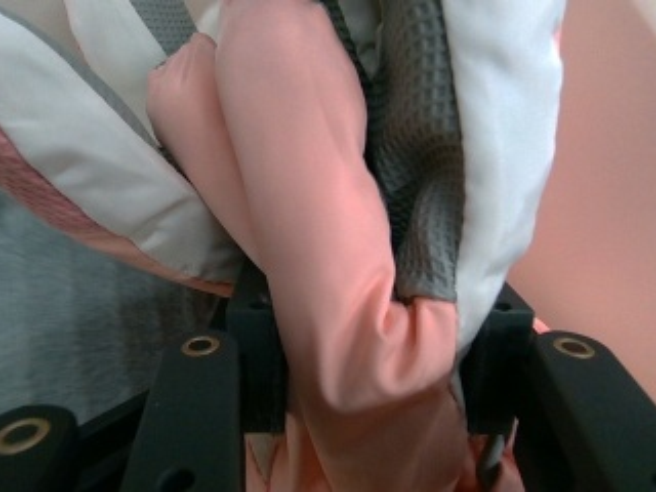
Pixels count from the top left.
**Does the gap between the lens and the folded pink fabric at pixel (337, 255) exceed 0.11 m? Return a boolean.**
false

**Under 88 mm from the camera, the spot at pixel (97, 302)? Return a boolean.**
false

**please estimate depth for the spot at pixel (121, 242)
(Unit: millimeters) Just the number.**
89

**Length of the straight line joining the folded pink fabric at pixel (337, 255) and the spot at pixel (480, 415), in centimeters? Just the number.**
4.2

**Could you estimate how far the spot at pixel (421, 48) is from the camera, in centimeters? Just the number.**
6.5

